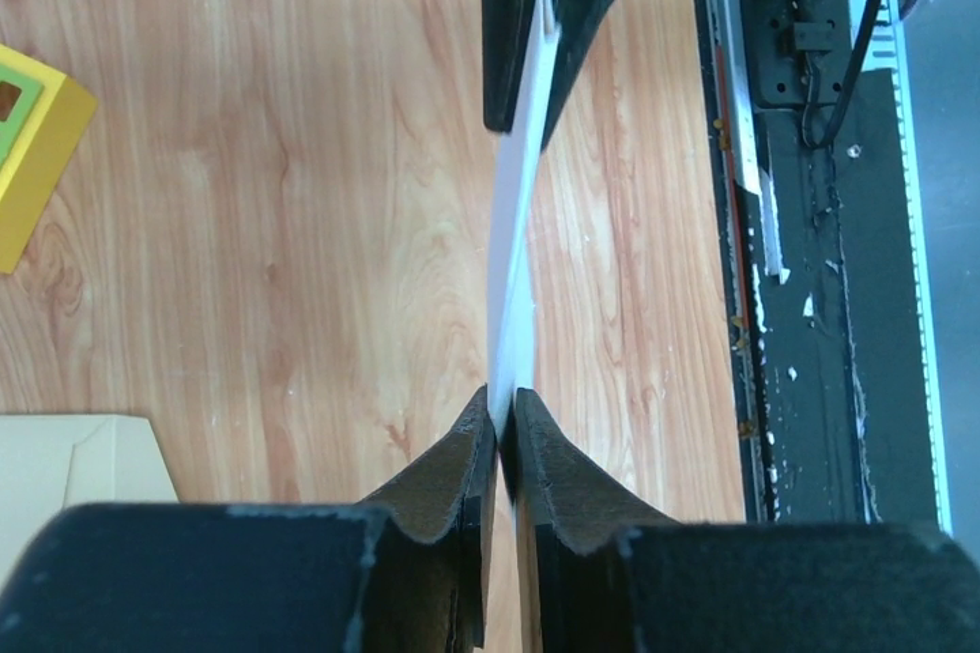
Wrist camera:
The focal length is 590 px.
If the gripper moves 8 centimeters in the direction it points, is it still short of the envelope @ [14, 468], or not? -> No
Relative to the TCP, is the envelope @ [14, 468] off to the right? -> No
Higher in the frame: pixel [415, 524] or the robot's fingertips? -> The robot's fingertips
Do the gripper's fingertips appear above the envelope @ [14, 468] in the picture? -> Yes
